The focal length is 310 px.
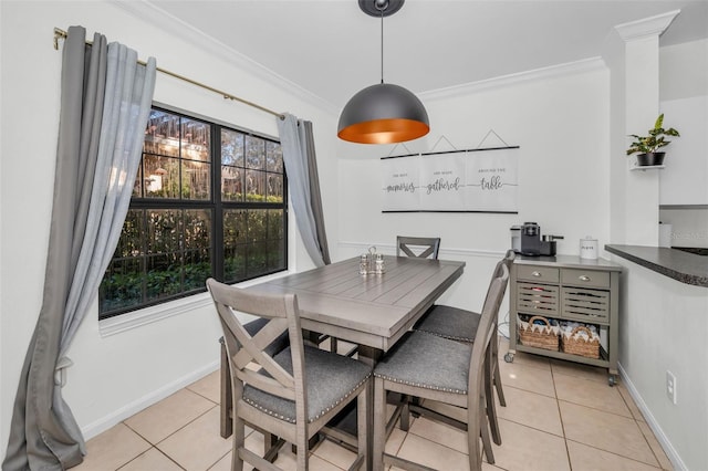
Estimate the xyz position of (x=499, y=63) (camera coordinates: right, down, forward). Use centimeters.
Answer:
(133, -157, 284)

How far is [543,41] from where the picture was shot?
249 cm

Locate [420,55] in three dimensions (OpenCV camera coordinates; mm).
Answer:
(579, -1555, 2688)

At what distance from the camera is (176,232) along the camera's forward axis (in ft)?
7.84

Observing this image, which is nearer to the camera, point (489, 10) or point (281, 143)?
point (489, 10)

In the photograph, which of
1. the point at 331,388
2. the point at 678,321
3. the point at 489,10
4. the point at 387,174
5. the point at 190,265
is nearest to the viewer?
the point at 331,388

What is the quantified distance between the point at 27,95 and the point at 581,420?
3585 mm

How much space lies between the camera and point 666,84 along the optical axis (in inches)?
97.0

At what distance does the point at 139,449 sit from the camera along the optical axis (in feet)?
5.65

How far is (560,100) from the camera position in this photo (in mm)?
2936

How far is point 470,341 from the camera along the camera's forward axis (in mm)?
1880

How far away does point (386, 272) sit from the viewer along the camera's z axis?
7.59 ft

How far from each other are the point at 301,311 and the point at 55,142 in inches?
63.3

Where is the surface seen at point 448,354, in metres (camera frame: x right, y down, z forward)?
(0.48, 0.61, 1.58)

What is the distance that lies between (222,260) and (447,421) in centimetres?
209

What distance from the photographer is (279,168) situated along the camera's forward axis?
3.34 metres

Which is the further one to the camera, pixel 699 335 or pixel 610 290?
pixel 610 290

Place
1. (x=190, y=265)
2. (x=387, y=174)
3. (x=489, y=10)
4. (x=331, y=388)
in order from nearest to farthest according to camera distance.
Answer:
(x=331, y=388) → (x=489, y=10) → (x=190, y=265) → (x=387, y=174)

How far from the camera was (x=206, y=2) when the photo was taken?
2.02m

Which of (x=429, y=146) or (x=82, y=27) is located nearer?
(x=82, y=27)

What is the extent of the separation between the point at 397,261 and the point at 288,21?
2035mm

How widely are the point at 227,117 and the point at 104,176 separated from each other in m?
1.14

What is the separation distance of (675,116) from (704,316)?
1.88m
